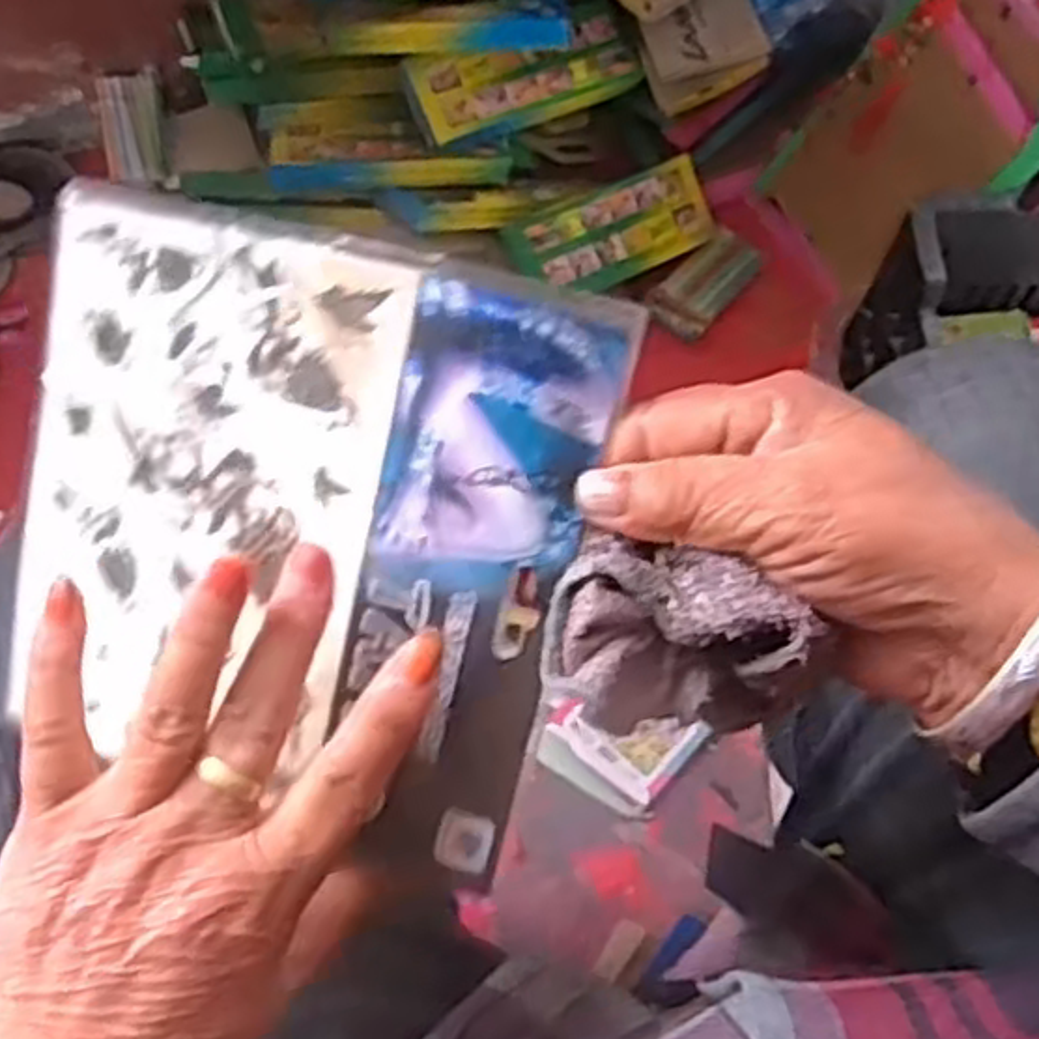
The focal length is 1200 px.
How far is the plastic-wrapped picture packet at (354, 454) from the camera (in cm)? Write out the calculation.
Edges: (517, 276), (375, 844)
Physical span ≈ 16.6 cm
Span in the image = √((517 - 375)² + (844 - 276)²) = 585 px
Depth = focal length · physical span / span in the image = 1200 · 16.6 / 585 = 34.1 cm
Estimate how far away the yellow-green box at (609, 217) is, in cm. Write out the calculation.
Edges: (515, 266), (703, 188)
Physical span ≈ 15.9 cm
Span in the image = √((703 - 515)² + (266 - 188)²) = 204 px
Depth = focal length · physical span / span in the image = 1200 · 15.9 / 204 = 93.5 cm
